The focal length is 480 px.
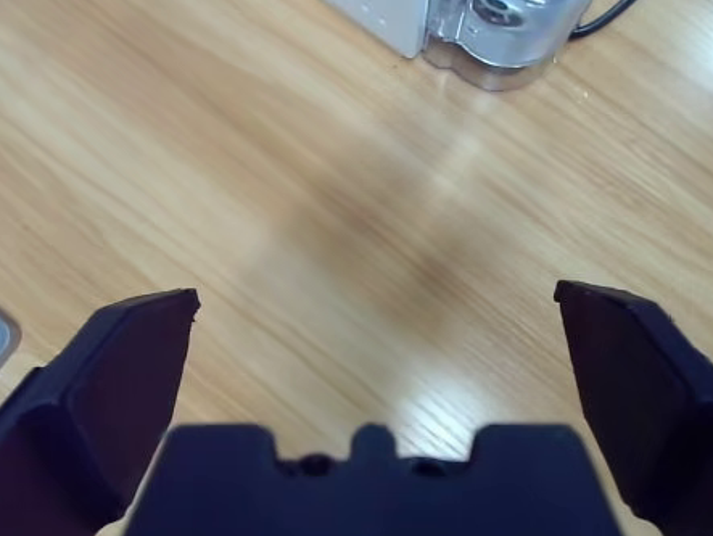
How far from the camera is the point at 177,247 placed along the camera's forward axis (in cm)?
29.1

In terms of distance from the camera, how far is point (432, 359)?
27.1 cm

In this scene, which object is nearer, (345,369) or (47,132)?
(345,369)

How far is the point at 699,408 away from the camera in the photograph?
7.1 cm

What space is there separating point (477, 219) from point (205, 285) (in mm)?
165

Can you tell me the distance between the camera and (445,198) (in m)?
0.286

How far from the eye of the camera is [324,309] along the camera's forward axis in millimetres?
280

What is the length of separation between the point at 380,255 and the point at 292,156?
3.15 inches

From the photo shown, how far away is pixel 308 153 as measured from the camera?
0.296 m

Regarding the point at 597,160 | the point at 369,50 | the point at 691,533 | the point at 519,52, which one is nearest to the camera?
the point at 691,533

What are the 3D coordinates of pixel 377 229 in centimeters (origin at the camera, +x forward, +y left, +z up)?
(28.6, -1.2, 2.3)

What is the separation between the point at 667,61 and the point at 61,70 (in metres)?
0.369

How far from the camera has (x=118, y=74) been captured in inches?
12.29

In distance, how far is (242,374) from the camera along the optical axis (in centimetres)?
27.6

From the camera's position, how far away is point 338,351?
10.82 inches

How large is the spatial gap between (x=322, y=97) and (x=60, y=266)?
0.187m

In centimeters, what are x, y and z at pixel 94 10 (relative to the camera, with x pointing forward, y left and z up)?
(32.1, 16.4, 16.0)

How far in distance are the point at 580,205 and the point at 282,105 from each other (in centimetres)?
18.7

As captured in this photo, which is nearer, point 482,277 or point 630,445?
point 630,445

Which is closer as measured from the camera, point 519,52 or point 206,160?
point 519,52

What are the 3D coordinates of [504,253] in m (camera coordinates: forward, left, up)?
(0.279, -0.086, 0.008)

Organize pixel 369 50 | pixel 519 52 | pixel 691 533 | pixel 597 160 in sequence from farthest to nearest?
pixel 369 50, pixel 597 160, pixel 519 52, pixel 691 533

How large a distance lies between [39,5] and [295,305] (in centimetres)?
25.3
